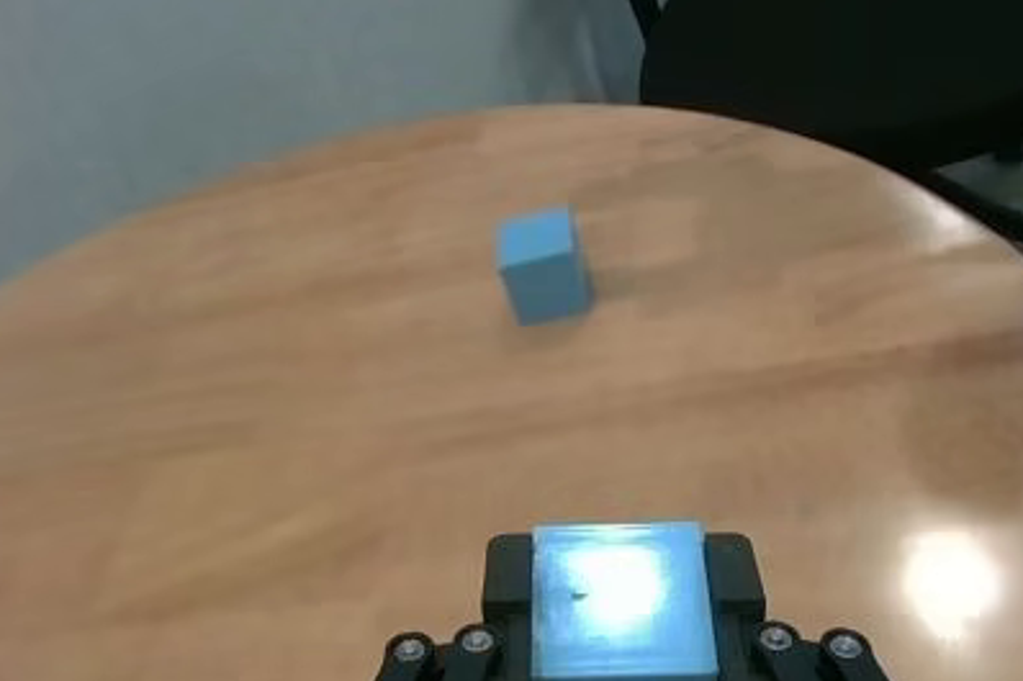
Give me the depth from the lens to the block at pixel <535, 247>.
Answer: 38.2cm, roughly.
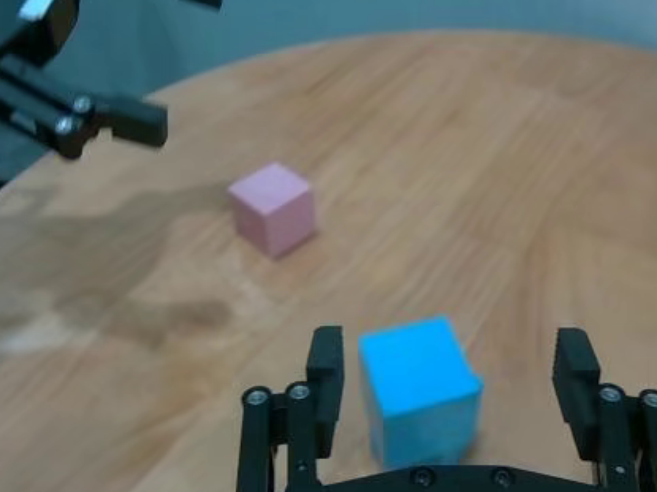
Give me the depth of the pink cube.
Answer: 30.0cm, roughly.
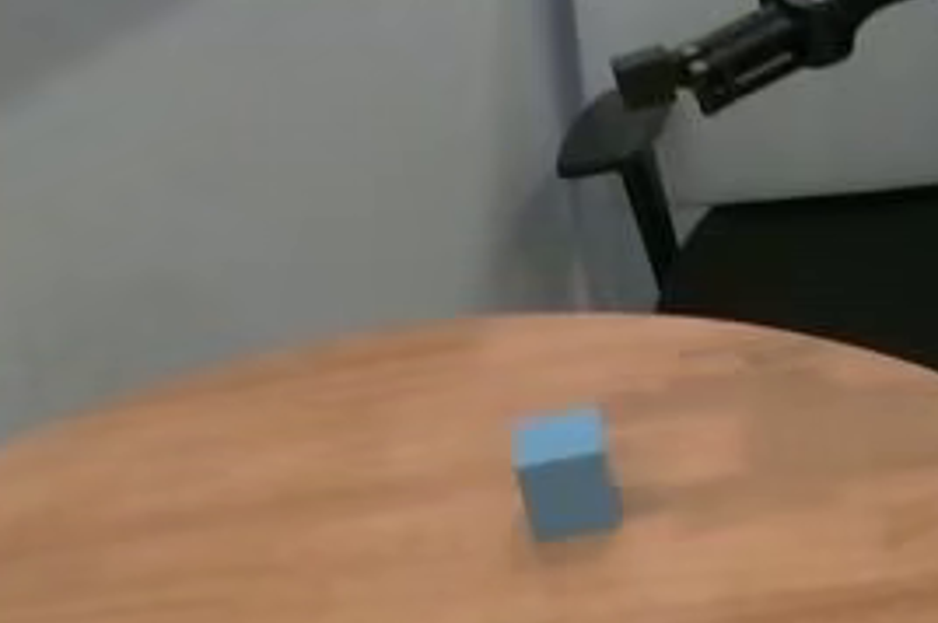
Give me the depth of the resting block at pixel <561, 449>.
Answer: 44.8cm, roughly.
